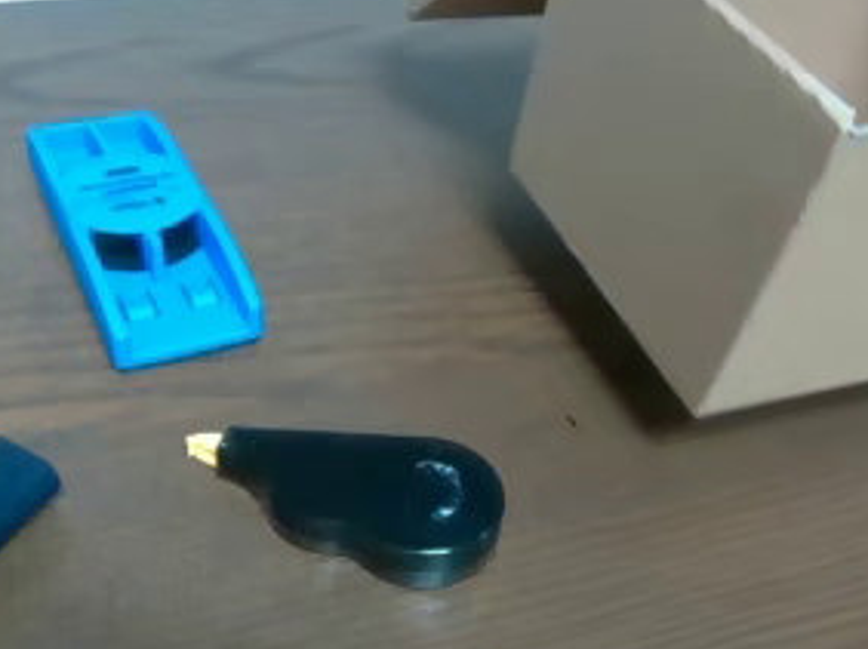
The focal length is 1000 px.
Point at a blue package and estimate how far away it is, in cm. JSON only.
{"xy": [146, 241], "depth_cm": 34.9}
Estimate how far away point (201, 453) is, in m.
0.307
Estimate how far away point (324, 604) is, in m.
0.275
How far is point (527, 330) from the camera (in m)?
0.370
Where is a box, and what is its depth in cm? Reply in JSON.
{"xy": [857, 179], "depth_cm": 23.2}
